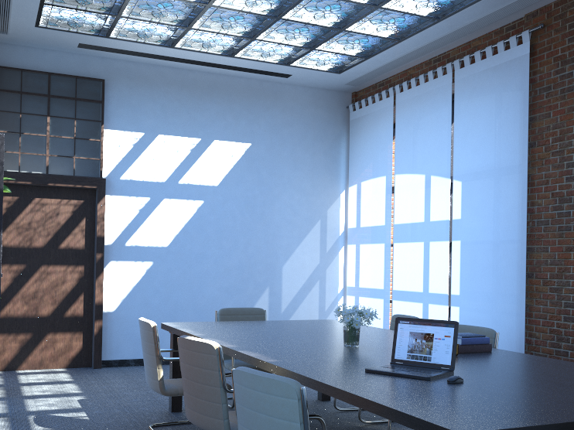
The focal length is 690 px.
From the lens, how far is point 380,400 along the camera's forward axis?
285cm

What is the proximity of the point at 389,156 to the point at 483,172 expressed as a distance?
2.00 metres

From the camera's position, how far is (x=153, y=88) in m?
9.31

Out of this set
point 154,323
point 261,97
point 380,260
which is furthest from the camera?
point 261,97

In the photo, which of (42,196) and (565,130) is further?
(42,196)

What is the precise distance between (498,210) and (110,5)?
4.58 m

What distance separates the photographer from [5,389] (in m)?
7.23

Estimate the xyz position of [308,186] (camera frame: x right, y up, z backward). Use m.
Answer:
(0.32, 0.41, -10.13)

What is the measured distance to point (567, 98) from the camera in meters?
6.51

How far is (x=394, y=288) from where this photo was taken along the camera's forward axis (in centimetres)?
898

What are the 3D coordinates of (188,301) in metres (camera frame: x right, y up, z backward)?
(-1.34, -1.17, -9.32)

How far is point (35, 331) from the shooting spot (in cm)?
859

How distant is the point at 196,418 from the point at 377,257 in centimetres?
559

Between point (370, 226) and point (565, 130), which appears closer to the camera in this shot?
point (565, 130)

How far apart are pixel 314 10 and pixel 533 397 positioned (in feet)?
17.2

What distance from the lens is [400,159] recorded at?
9.01 metres

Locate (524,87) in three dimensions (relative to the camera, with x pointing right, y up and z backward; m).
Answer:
(2.41, 1.28, -6.95)

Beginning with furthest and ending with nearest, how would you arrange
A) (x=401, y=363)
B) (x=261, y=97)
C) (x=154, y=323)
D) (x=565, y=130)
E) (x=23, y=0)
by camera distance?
1. (x=261, y=97)
2. (x=23, y=0)
3. (x=565, y=130)
4. (x=154, y=323)
5. (x=401, y=363)

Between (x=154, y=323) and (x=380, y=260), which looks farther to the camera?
(x=380, y=260)

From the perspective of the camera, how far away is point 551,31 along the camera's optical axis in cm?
677

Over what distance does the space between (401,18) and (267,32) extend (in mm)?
1538

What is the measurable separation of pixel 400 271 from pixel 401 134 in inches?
70.6

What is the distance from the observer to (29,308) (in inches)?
338
